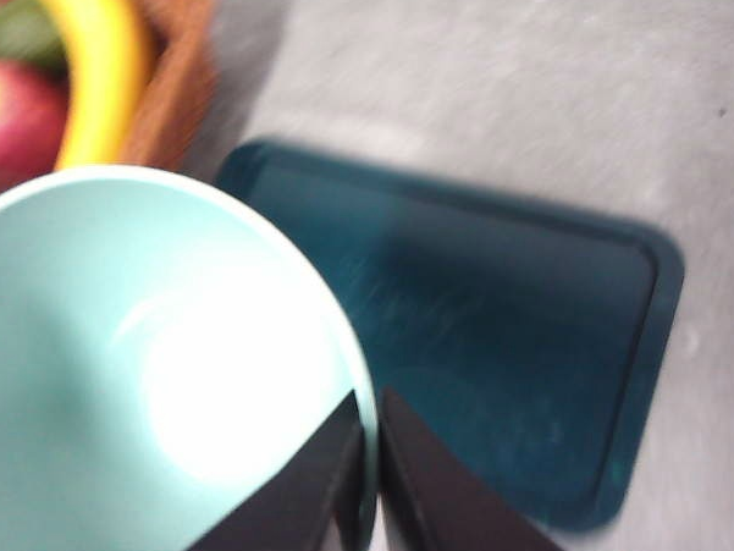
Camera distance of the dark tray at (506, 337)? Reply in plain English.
The range from the camera to the dark tray at (506, 337) is 0.283 m.
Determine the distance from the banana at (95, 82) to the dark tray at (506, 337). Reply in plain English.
As the crow flies, the banana at (95, 82) to the dark tray at (506, 337) is 0.274 m.
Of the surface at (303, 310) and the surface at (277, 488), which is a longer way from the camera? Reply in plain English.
Comparing how far the surface at (303, 310) and the surface at (277, 488) are from the camera, the farther is the surface at (303, 310).
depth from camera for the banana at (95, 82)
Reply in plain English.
The banana at (95, 82) sits 0.323 m from the camera.
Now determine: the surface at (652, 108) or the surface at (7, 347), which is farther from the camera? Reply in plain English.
From the camera's viewpoint, the farther of the surface at (652, 108) and the surface at (7, 347) is the surface at (652, 108).
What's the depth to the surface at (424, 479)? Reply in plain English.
In camera coordinates, the surface at (424, 479) has a depth of 0.083 m.
